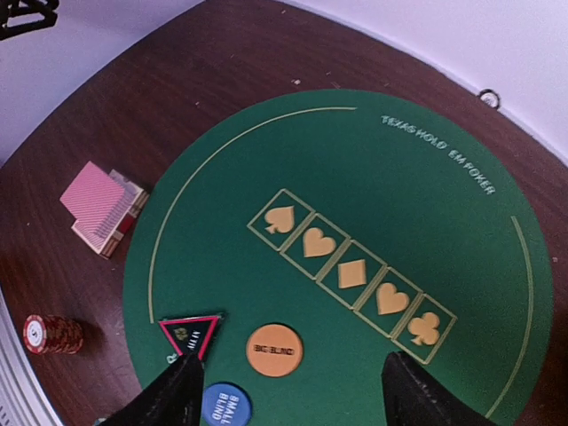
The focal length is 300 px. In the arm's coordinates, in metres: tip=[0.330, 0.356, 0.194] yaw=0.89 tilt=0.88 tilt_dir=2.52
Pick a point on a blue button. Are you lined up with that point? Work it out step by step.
Blue button: pixel (227, 407)
Spot straight below the gripper: (306, 359)
Error right in the picture ≈ -0.073 m
Error up in the picture ≈ -0.049 m
Picture right, in the arm's axes = (cos(yaw), sin(yaw)) = (cos(0.89), sin(0.89)) = (0.629, 0.777)
Picture up, in the arm's axes = (-sin(yaw), cos(yaw)) = (-0.777, 0.629)
Move = error right * picture right + error up * picture up = -0.073 * (0.629, 0.777) + (-0.049) * (-0.777, 0.629) = (-0.008, -0.088) m
Goal = tip + move = (0.330, 0.356) + (-0.008, -0.088) = (0.322, 0.268) m
Length of the move = sqrt((-0.008)^2 + (-0.088)^2) = 0.088 m
Lined up (within 0.02 m)? 0.088 >= 0.02, so no
